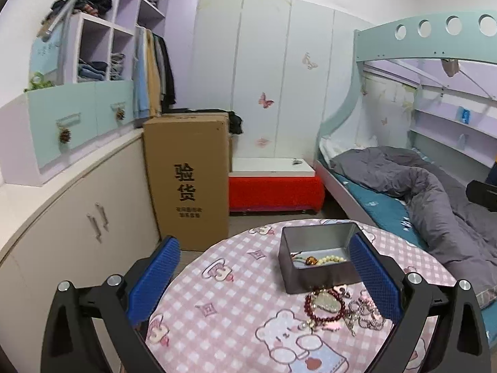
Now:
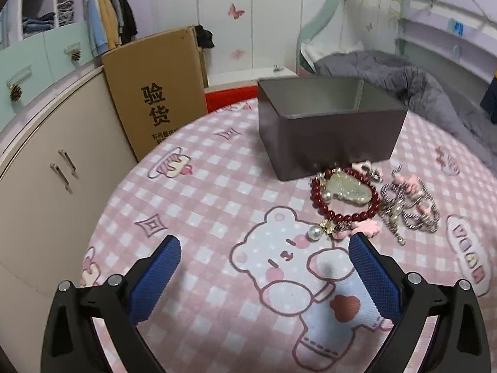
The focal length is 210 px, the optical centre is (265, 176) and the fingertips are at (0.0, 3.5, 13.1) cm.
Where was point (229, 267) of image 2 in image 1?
[254, 338]
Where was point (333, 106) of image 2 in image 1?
[331, 242]
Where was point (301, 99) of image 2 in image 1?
[309, 239]
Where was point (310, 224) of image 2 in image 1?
[301, 321]
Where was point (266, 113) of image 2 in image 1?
[284, 249]
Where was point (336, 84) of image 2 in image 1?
[334, 230]
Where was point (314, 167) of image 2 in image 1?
[309, 288]
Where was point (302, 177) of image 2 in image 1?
[301, 292]
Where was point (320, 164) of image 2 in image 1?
[314, 286]
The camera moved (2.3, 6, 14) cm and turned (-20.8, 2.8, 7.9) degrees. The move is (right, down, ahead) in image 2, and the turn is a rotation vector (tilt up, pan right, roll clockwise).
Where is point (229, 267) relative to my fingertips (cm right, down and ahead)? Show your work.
Match in image 1: (254, 338)
Lens distortion: too large to triangulate
Depth: about 13.7 cm
Right of the camera: about -2.5 cm
Down from the camera: about 6.4 cm
Offset = (right, down, depth) - fingertips = (-2.5, 6.4, 13.7) - (0.0, 3.5, 13.1) = (-2.5, 2.9, 0.6) cm
Between the fingers? no
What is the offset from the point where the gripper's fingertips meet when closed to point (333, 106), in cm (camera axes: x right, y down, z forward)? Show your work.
Match in image 1: (331, 242)
Lens distortion: too large to triangulate
Depth: about 25.7 cm
Right of the camera: about 9.0 cm
Down from the camera: about -9.4 cm
Offset = (right, down, depth) - fingertips = (9.0, -9.4, 25.7) - (0.0, 3.5, 13.1) = (9.0, -12.9, 12.6) cm
Between the fingers? no
